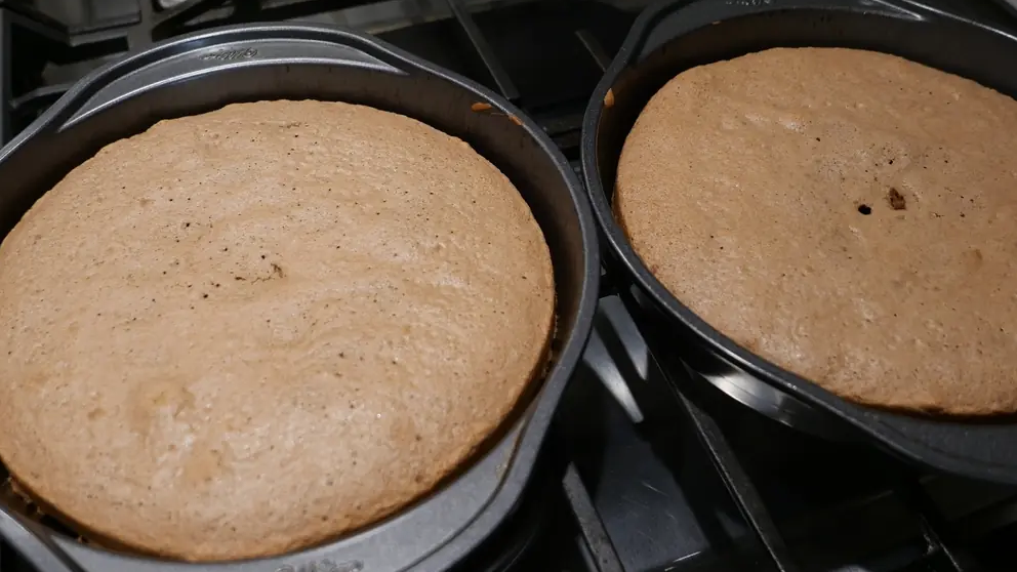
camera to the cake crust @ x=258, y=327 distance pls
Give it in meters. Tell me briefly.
Depth: 0.352 metres.
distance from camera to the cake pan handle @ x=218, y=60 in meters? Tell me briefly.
It's about 0.419 metres away.
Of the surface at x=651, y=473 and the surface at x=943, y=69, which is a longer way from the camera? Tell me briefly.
the surface at x=943, y=69
